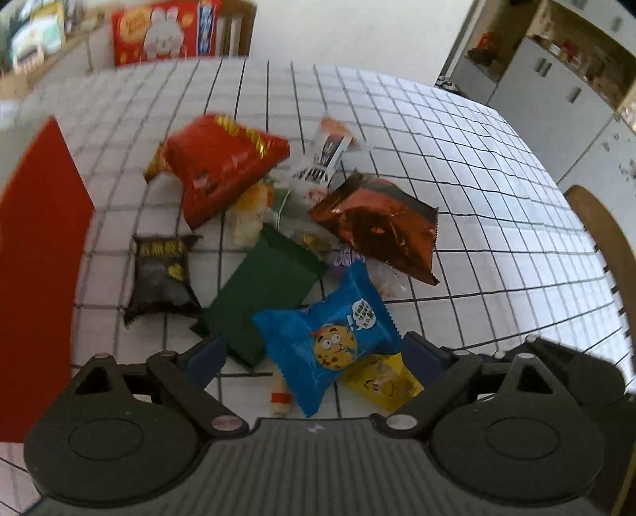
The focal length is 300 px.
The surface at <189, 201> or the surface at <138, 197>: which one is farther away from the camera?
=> That's the surface at <138, 197>.
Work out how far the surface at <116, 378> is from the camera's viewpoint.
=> That's 74 millimeters.
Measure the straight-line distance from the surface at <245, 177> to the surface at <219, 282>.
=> Around 82 millimeters.
